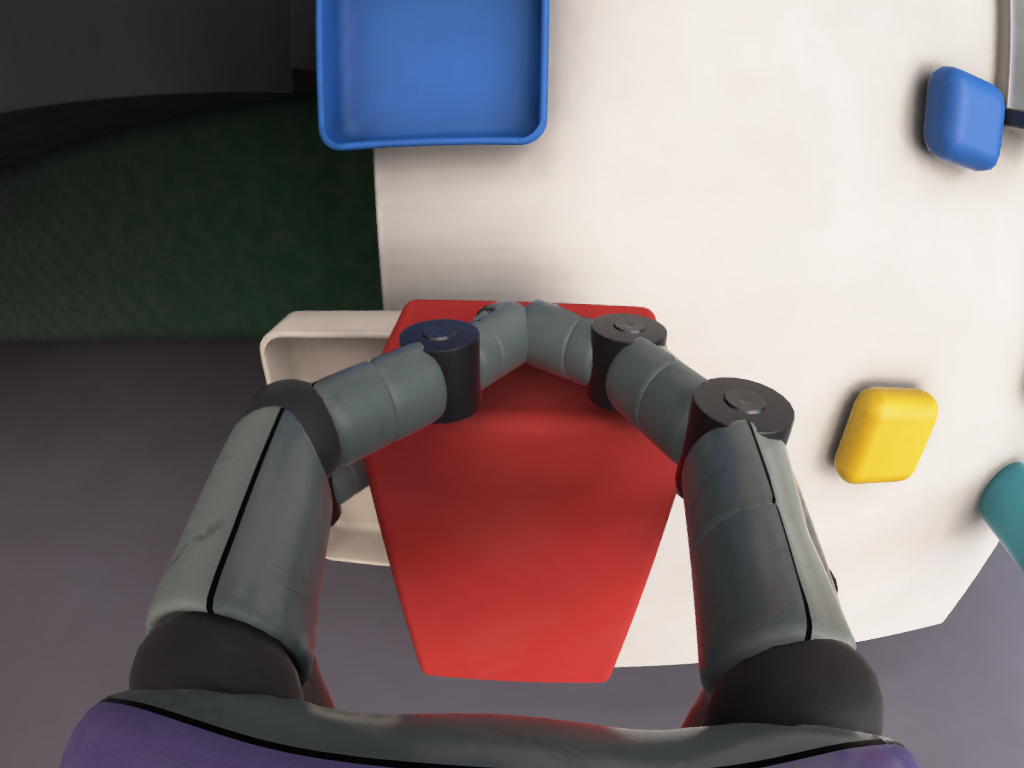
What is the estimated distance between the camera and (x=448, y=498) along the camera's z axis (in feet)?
0.417

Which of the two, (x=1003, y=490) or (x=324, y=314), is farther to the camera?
(x=1003, y=490)

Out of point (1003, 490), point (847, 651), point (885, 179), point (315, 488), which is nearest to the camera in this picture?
point (847, 651)

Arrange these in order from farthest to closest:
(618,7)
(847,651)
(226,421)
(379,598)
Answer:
(226,421) > (379,598) > (618,7) > (847,651)

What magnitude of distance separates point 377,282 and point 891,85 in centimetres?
98.9

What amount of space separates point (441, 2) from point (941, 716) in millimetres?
700

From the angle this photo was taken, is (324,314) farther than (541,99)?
Yes

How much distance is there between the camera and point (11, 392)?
884 millimetres

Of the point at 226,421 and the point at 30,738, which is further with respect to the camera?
the point at 226,421

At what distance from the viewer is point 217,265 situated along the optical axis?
1040mm

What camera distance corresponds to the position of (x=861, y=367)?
0.809 feet

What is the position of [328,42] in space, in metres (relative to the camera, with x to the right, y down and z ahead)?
(-0.073, -0.136, 0.172)

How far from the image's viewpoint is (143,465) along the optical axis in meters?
0.698

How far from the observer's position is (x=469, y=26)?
18.0cm

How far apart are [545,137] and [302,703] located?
21.4 centimetres

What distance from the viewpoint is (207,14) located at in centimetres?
31.1

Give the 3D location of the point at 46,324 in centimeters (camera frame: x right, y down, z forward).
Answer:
(-136.9, -17.5, 112.6)

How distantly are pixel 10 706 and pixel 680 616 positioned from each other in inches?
26.94

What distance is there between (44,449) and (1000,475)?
130.9 centimetres

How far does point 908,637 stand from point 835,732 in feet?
2.098

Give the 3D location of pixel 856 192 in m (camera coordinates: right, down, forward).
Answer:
(0.164, -0.091, 0.203)

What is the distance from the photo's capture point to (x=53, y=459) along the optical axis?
0.686m

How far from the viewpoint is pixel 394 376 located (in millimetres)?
91
